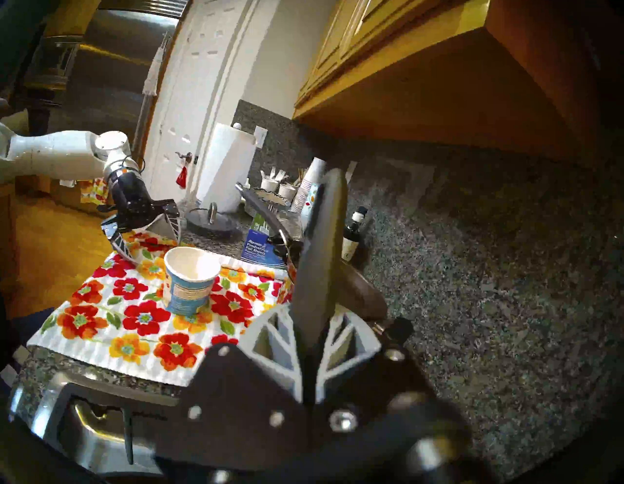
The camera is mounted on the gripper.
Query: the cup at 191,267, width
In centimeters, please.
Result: about 7.3 centimeters
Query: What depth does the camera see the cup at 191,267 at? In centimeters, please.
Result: about 38.8 centimeters
